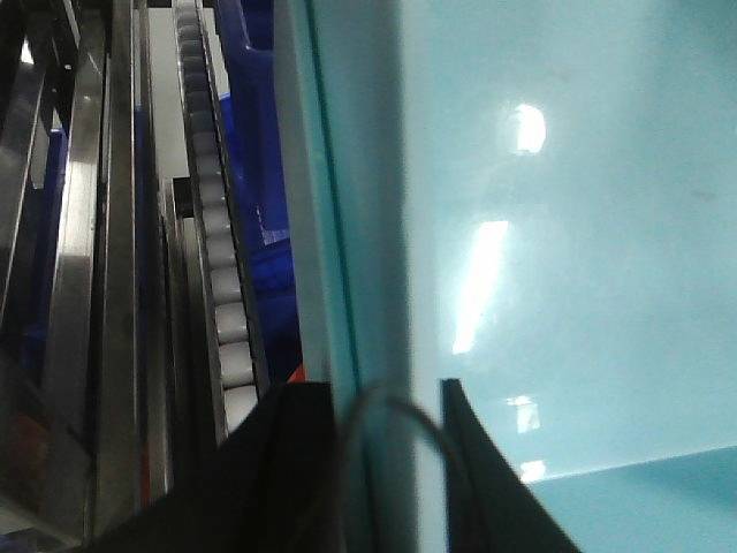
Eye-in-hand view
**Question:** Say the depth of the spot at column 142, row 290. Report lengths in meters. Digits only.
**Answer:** 0.417

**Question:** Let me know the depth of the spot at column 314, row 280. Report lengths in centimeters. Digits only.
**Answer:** 11.3

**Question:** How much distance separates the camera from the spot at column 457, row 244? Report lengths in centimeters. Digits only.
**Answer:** 17.9

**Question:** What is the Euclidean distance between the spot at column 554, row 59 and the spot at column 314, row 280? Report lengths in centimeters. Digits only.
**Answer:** 12.4

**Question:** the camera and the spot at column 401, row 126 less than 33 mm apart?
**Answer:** nope

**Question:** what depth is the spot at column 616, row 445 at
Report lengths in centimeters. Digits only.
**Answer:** 20.9

